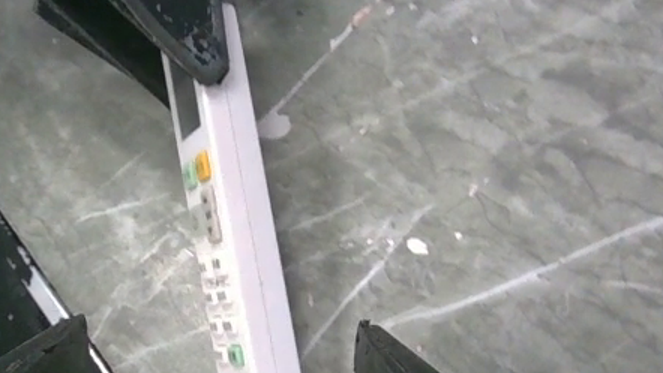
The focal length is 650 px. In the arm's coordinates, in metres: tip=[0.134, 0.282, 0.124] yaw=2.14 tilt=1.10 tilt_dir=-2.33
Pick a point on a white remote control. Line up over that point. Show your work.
White remote control: at (212, 108)
Spot straight below the gripper: (358, 350)
Offset right in the picture ≈ -0.034 m
Offset up in the picture ≈ 0.084 m
Picture right, in the arm's axes = (cos(yaw), sin(yaw)) = (cos(2.14), sin(2.14)) = (-0.539, 0.842)
Picture up, in the arm's axes = (-sin(yaw), cos(yaw)) = (-0.842, -0.539)
Move = offset right × picture right + offset up × picture up = -0.034 × (-0.539, 0.842) + 0.084 × (-0.842, -0.539) = (-0.052, -0.074) m
Goal = tip + move = (0.134, 0.282) + (-0.052, -0.074) = (0.082, 0.208) m
Distance to move = √((-0.052)² + (-0.074)²) = 0.090 m
Lined up to begin with (within 0.02 m)? 0.090 ≥ 0.02, so no
